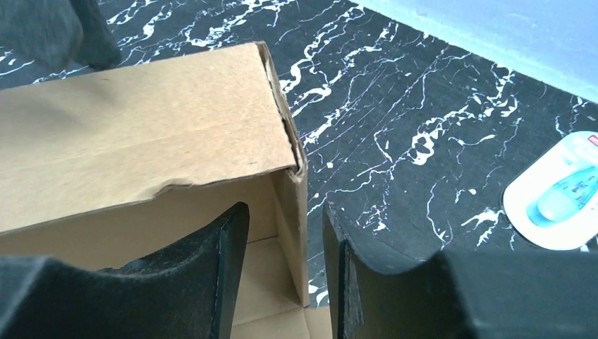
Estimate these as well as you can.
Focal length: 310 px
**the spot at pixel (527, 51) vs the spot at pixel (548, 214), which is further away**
The spot at pixel (527, 51)

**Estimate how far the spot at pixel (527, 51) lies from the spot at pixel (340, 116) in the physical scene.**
Approx. 9.9 inches

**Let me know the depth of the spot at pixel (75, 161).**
Approx. 3.5 inches

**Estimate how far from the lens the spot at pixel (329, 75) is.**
Approx. 14.5 inches

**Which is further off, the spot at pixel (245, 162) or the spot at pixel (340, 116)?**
The spot at pixel (340, 116)

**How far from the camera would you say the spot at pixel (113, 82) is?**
Approx. 4.2 inches

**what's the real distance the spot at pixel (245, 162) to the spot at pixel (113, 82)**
Approx. 2.4 inches

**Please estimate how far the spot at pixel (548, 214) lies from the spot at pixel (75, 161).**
Approx. 12.8 inches

